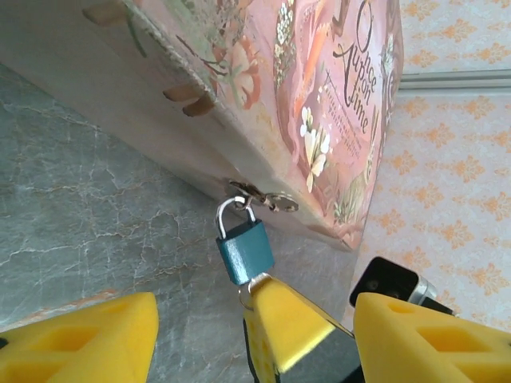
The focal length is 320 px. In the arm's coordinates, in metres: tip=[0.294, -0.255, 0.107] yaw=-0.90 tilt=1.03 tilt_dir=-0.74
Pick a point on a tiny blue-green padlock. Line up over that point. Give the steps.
Tiny blue-green padlock: pixel (243, 245)
Spot straight below the gripper: (77, 237)
Offset right in the image ≈ 0.042 m
Offset up in the image ≈ -0.007 m
Image right, in the arm's axes = (cos(yaw), sin(yaw)) = (cos(-0.90), sin(-0.90)) = (0.622, -0.783)
Image up, in the arm's axes = (-sin(yaw), cos(yaw)) = (0.783, 0.622)
Move = offset right × image right + offset up × image up = 0.042 × (0.622, -0.783) + (-0.007) × (0.783, 0.622) = (0.021, -0.037) m
Target = tip + move = (0.294, -0.255) + (0.021, -0.037) = (0.315, -0.292) m
Distance to move = √(0.021² + (-0.037)²) = 0.043 m
Lined up already (within 0.02 m)? 0.043 ≥ 0.02, so no
